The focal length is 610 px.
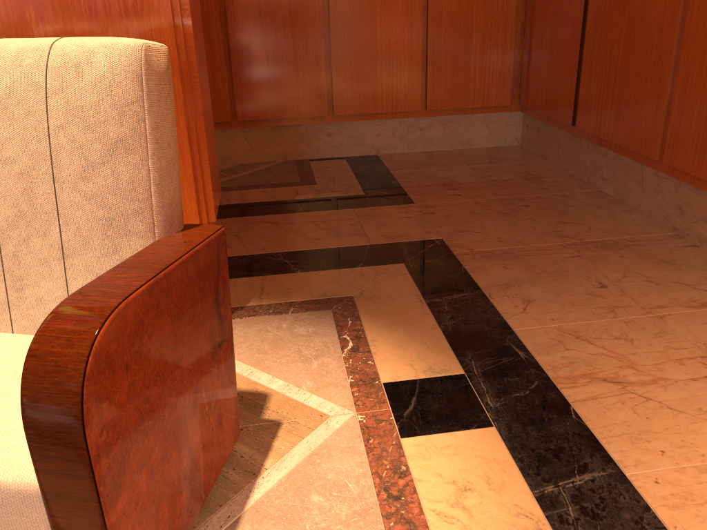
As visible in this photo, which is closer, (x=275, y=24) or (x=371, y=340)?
(x=371, y=340)

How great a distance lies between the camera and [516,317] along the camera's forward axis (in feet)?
6.78

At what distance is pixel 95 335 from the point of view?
890 mm

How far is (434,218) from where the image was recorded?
2.99 m

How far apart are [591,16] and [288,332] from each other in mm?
2381

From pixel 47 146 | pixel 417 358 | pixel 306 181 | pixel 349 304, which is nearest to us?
pixel 47 146

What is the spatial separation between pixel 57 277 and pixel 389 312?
3.74ft

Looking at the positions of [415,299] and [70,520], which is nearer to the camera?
[70,520]

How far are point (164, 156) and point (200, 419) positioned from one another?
541 mm

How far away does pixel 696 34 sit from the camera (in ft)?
8.00

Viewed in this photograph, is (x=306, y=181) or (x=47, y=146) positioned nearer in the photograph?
(x=47, y=146)

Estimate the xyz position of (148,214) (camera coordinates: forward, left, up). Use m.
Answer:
(1.23, 0.41, 0.05)

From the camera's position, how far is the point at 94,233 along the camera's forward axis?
123 centimetres

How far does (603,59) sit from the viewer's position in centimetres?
312

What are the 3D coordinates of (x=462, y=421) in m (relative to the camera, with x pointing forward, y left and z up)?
(1.57, -0.28, -0.47)

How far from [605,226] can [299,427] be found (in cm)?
189

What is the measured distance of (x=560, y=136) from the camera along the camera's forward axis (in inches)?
147

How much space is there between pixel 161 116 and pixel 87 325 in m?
0.49

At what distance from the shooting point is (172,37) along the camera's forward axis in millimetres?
1694

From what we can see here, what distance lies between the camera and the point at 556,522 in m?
1.27

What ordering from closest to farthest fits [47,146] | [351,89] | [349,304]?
[47,146] → [349,304] → [351,89]

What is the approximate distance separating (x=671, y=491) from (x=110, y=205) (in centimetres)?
133

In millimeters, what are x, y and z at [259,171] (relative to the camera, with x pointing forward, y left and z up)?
(3899, 596, 440)
